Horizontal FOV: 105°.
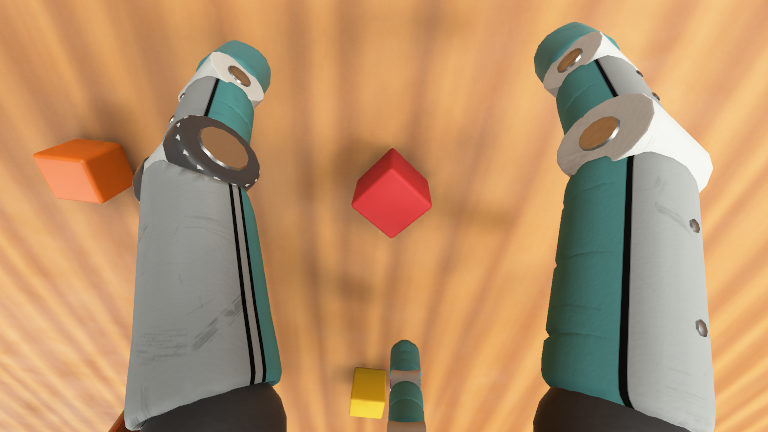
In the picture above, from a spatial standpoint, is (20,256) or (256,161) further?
(20,256)

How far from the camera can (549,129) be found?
15.5 cm

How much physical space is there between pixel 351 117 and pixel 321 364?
0.758ft

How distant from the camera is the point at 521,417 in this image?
0.32m

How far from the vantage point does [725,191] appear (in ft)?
0.56

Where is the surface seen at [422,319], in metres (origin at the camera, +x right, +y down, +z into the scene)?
(0.031, 0.083, 0.240)

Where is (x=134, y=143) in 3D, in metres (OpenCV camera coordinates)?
(-0.141, -0.041, 0.169)

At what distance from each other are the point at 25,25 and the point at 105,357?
0.29 metres

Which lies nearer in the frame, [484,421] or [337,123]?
[337,123]

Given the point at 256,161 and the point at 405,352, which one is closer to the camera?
the point at 256,161

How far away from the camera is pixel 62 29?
14.0 centimetres

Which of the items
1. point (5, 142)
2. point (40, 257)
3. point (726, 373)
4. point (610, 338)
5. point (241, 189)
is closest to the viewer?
point (610, 338)

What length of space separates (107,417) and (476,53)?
21.19 inches

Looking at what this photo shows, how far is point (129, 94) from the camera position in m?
0.15

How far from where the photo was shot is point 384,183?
0.14 m

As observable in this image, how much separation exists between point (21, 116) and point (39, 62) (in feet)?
0.12

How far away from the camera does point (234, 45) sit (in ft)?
0.31

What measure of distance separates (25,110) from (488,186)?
257mm

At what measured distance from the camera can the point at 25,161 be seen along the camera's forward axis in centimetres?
17.8

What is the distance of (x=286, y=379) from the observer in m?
0.30

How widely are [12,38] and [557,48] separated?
237mm

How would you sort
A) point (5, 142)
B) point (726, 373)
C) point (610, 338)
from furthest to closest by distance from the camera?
point (726, 373) → point (5, 142) → point (610, 338)

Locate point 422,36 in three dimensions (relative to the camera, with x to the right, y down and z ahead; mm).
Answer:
(17, -81, 136)
